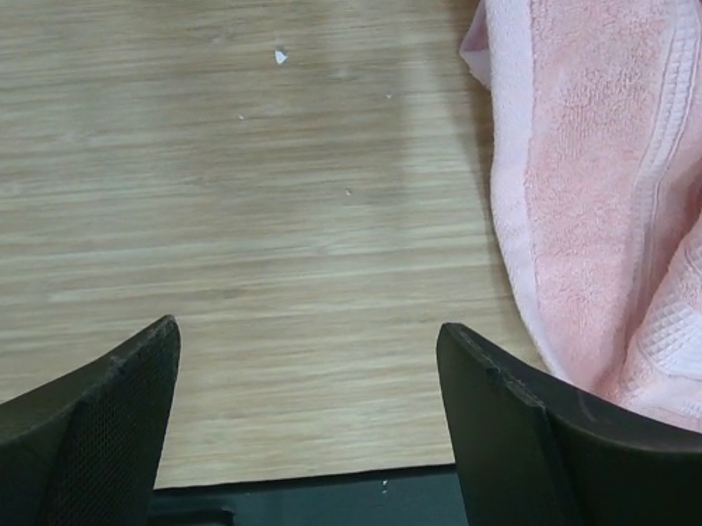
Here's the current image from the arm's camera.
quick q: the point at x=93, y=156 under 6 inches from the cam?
Nope.
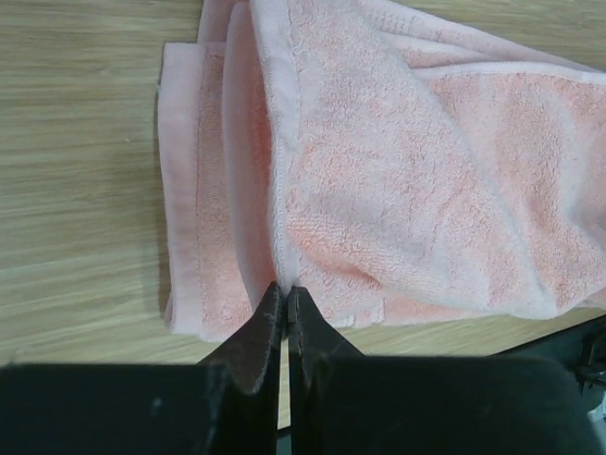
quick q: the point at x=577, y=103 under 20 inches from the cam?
Yep.
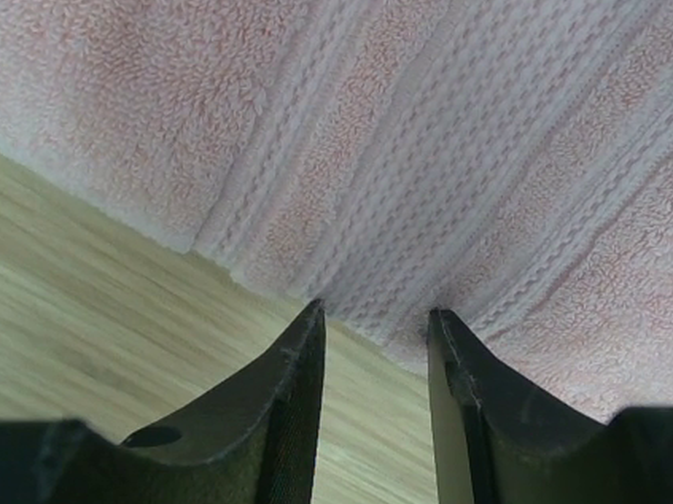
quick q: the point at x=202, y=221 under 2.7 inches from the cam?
Nope.
